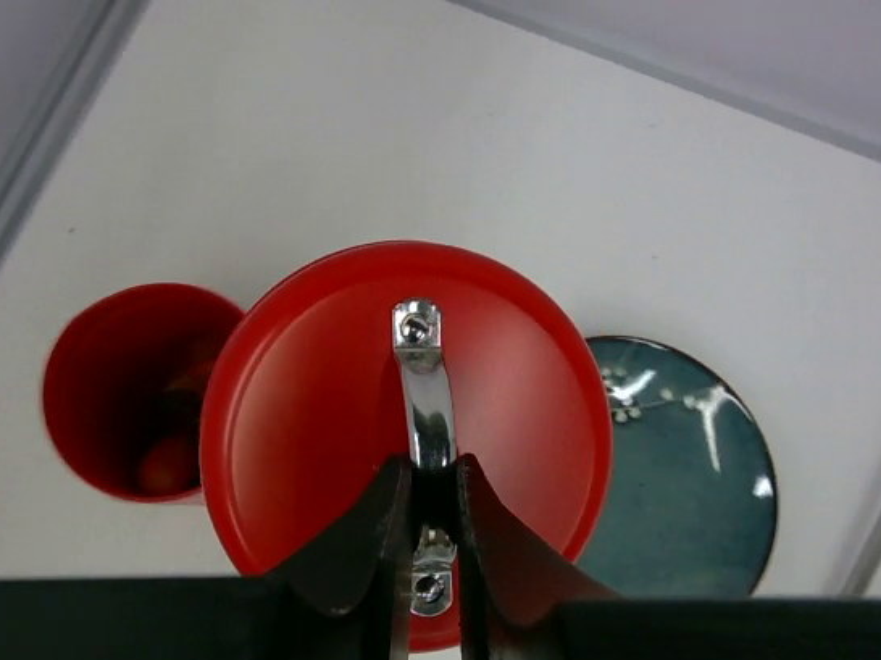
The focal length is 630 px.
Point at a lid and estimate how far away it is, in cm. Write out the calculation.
Location: (323, 402)
Edges: (201, 413), (604, 394)
Span in pixels = √((604 - 201)² + (413 - 394)²) = 403 px
Physical span ≈ 10.6 cm
Distance from the camera = focal length · physical span / span in pixels = 630 · 10.6 / 403 = 16.6 cm
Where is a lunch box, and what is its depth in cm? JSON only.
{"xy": [97, 388], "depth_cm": 32.4}
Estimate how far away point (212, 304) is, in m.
0.308
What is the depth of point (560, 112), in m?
0.499
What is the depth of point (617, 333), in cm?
46.5
